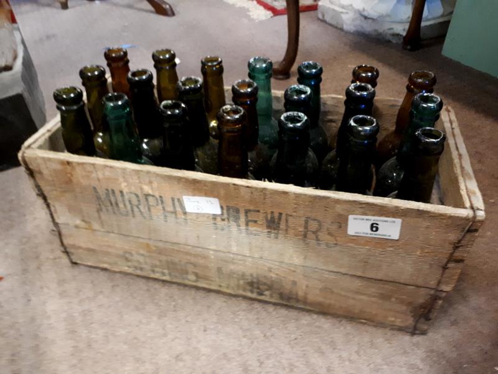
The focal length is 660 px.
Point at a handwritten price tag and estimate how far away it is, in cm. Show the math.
Pixel: (202, 205)
Endpoints: (183, 202), (220, 207)
Size in pixels = sqrt((220 - 183)^2 + (207 - 202)^2) = 37 px
Real size: about 4.5 cm
Distance = focal length * real size / size in pixels = 660 * 4.5 / 37 = 80.3 cm
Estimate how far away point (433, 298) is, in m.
0.791
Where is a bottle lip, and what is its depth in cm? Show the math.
Pixel: (294, 121)
Endpoints: (278, 120), (309, 123)
Size in pixels = sqrt((309 - 278)^2 + (123 - 120)^2) = 31 px
Real size: about 3.4 cm
Distance = focal length * real size / size in pixels = 660 * 3.4 / 31 = 72.4 cm
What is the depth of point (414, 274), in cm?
77.1
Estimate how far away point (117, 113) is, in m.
0.768
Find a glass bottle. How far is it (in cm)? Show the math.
Pixel: (416, 121)
Endpoints: (379, 195), (432, 94)
Size in pixels = sqrt((432 - 379)^2 + (195 - 94)^2) = 114 px
Real size: about 13.1 cm
Distance = focal length * real size / size in pixels = 660 * 13.1 / 114 = 75.8 cm
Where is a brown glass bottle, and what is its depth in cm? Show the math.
Pixel: (251, 128)
Endpoints: (241, 79), (261, 179)
Size in pixels = sqrt((261 - 241)^2 + (179 - 79)^2) = 102 px
Real size: about 12.4 cm
Distance = focal length * real size / size in pixels = 660 * 12.4 / 102 = 80.2 cm
